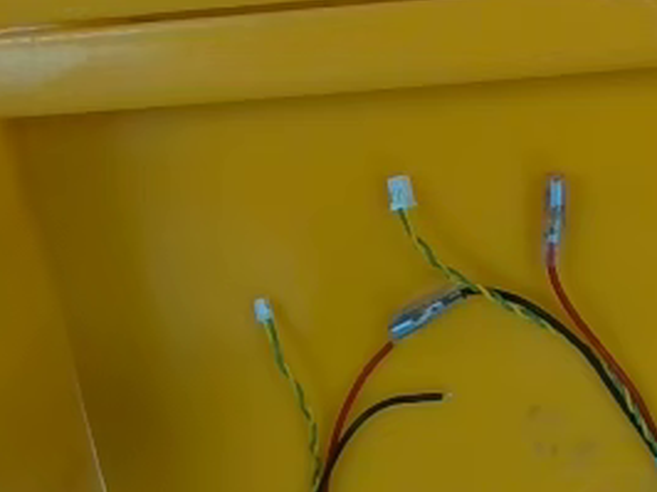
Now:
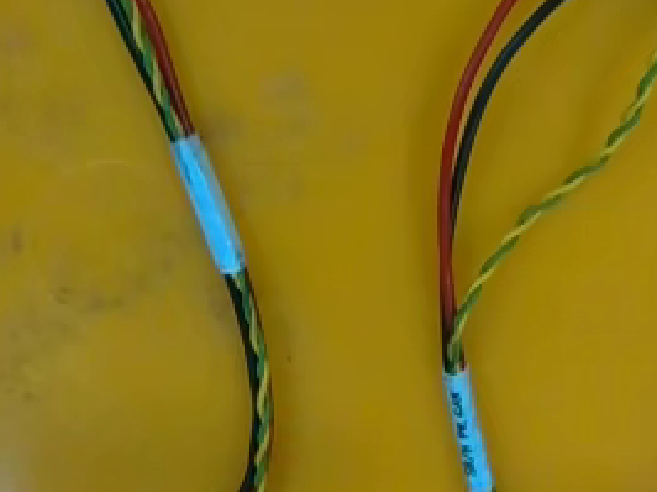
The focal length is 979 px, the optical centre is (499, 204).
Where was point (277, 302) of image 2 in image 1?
out of view
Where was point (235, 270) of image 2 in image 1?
out of view
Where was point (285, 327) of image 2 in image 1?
out of view
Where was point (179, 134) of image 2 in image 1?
out of view
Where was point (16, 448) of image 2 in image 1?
out of view
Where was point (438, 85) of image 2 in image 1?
out of view
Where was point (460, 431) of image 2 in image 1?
out of view
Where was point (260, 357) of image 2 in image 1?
out of view
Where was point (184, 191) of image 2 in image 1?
out of view
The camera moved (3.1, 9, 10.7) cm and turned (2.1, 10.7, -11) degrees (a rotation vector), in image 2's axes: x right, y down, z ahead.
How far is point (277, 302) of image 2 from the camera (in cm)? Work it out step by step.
Same point in image 1: out of view, so can't triangulate
Depth ≈ 16.8 cm
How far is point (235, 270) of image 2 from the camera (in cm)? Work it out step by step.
Same point in image 1: out of view, so can't triangulate
Depth ≈ 16.1 cm
